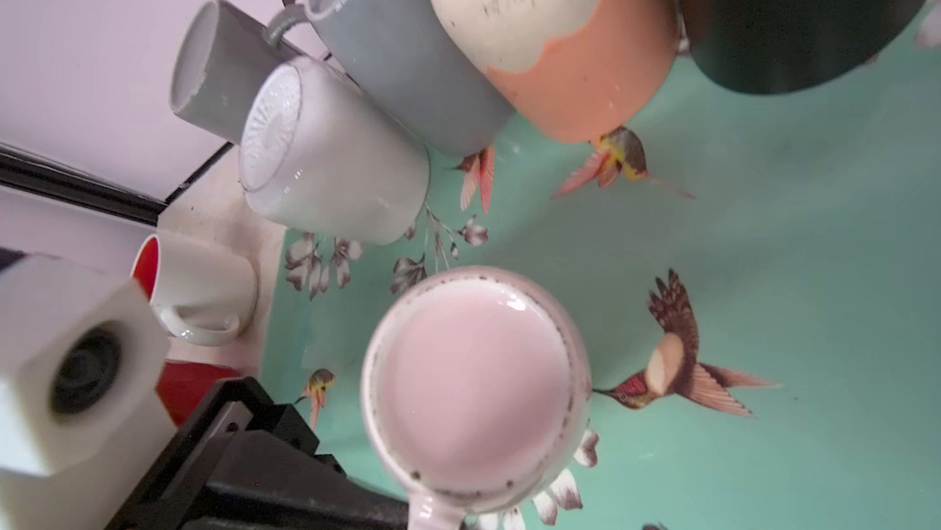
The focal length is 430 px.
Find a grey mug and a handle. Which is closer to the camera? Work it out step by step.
Grey mug: at (227, 61), depth: about 26.7 cm
Handle: at (205, 337), depth: about 38.3 cm
Comparison: 26.7 < 38.3
Answer: grey mug
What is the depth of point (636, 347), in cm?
20.0
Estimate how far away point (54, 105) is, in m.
0.52
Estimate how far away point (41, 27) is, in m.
0.43
